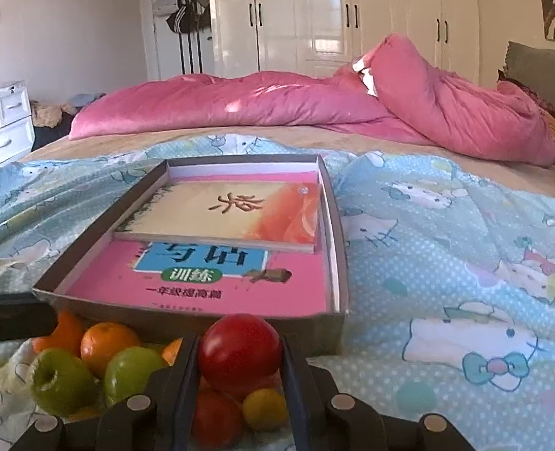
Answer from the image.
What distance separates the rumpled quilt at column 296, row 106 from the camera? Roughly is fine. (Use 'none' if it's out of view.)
I'd say 742 millimeters.
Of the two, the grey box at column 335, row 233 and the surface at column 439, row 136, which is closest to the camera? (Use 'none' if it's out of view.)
The grey box at column 335, row 233 is nearer the lens.
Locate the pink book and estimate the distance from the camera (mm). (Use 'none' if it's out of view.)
column 195, row 283, 230 millimeters
